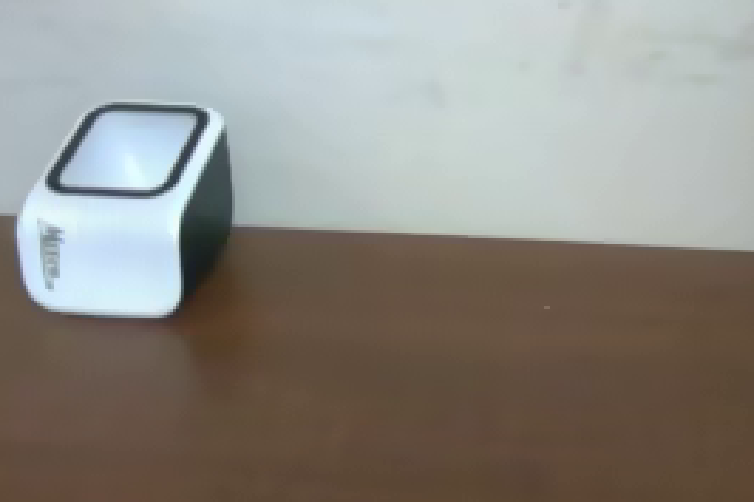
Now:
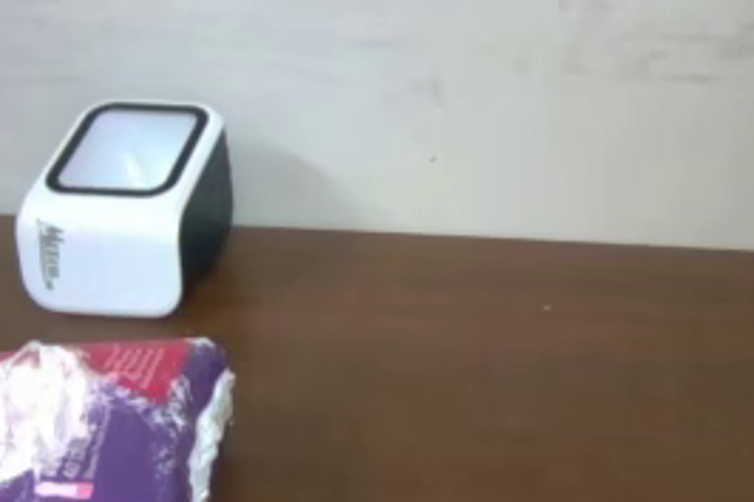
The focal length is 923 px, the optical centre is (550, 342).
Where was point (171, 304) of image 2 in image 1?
[171, 305]
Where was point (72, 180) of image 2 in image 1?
[72, 180]
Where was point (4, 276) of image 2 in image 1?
[4, 277]
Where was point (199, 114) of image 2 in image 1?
[200, 115]
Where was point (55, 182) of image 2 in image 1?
[55, 183]
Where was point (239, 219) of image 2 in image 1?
[240, 220]
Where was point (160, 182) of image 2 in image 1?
[160, 183]
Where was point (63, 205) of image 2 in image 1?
[64, 206]
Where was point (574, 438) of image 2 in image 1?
[574, 438]
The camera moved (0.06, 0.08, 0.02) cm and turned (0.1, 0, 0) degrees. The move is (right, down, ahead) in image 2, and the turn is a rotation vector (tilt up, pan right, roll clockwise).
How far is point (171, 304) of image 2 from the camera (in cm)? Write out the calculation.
Match in image 1: (171, 305)
Lens distortion: small
With the camera's turn undone = (171, 305) rotated by (-0.1, 0, 0) degrees = (171, 307)
Shift in y = 307 − 304 = 3 px, too small to triangulate
Depth ≈ 50.9 cm
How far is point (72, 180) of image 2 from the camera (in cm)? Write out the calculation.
Match in image 1: (72, 180)
Lens distortion: small
With the camera's turn undone = (72, 180) rotated by (-0.1, 0, 0) degrees = (72, 182)
Shift in y = 182 − 180 = 2 px, too small to triangulate
Depth ≈ 51.2 cm
